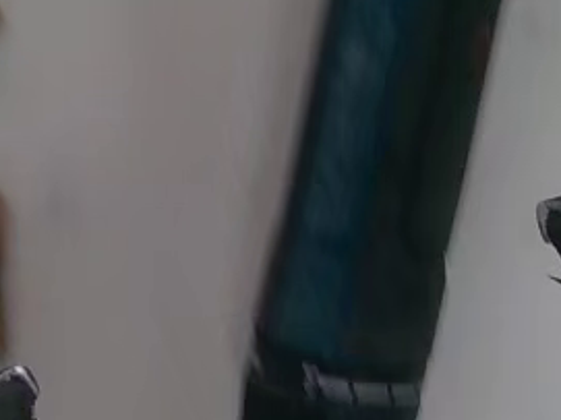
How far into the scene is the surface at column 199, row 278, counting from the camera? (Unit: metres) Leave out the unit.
0.188
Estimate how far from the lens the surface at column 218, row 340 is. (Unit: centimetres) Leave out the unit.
18.7
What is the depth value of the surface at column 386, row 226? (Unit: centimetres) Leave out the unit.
15.3
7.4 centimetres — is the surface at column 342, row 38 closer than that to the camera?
no
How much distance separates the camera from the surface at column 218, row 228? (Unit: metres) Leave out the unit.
0.188
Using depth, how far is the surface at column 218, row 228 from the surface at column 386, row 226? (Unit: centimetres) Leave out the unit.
4.9
